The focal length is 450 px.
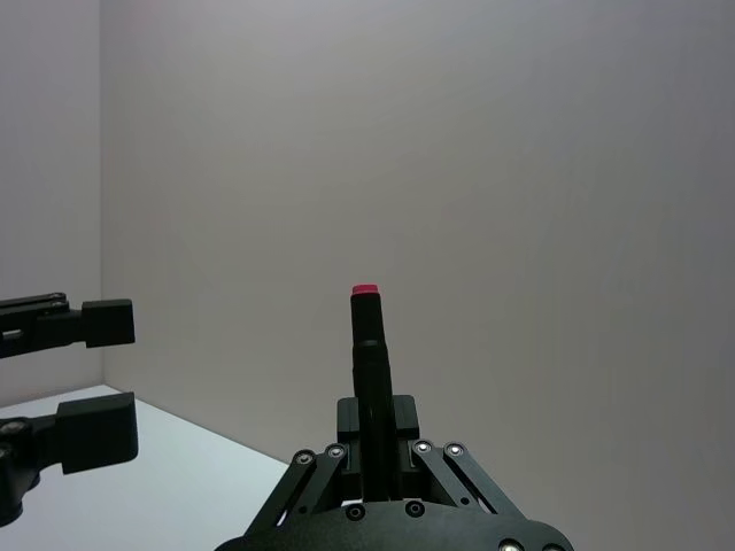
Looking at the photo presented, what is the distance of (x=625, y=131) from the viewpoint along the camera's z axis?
357mm

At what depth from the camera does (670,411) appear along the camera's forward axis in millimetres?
350

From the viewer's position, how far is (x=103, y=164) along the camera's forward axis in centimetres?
85.6

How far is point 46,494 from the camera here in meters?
0.521

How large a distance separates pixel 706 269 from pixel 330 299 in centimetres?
36.7

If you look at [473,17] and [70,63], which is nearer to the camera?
[473,17]

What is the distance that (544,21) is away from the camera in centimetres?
38.7

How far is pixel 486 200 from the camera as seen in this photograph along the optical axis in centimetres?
42.8

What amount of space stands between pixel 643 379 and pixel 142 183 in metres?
0.776

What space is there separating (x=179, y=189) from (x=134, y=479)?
419 mm

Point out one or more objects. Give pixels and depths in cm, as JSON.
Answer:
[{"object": "pen", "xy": [369, 351], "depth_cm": 16.1}]

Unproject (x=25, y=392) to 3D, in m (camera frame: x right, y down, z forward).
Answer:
(-0.589, 0.202, 0.778)

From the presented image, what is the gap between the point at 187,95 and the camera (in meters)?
0.685

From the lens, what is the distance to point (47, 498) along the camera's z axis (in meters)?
0.511

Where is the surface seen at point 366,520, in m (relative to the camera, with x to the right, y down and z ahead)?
(0.000, 0.054, 0.100)

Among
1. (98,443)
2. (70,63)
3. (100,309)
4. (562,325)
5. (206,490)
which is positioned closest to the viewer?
(98,443)

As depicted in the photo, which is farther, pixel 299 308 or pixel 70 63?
pixel 70 63

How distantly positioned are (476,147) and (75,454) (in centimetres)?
39.6
